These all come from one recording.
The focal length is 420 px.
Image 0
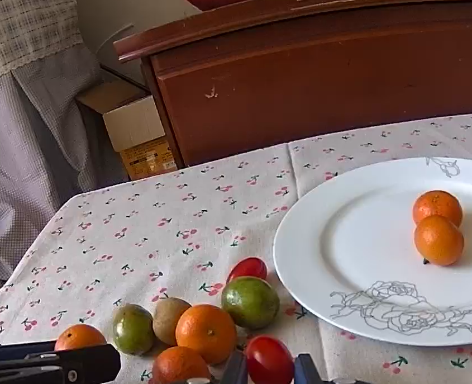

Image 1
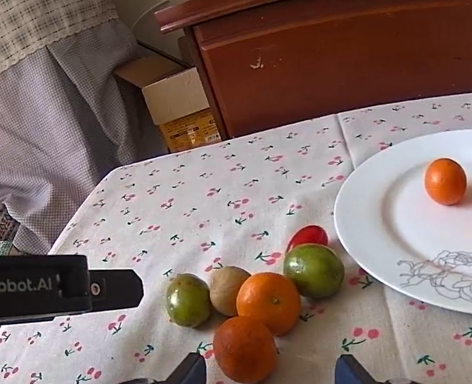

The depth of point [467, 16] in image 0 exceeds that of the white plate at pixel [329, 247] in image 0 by 4.8 inches.
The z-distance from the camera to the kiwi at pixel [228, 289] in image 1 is 8.6 inches.
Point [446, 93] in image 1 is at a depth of 16.8 inches.
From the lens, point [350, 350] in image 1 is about 7.1 inches away.
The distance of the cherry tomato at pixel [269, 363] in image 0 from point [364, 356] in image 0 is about 3.2 inches.
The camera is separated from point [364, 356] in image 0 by 7.3 inches.
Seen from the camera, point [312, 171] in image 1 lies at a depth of 13.7 inches.
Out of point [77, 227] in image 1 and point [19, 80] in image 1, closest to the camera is point [77, 227] in image 1.
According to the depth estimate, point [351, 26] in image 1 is 16.4 inches from the camera.
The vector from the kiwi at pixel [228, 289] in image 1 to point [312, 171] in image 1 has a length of 6.4 inches.
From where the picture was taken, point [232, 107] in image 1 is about 19.7 inches away.
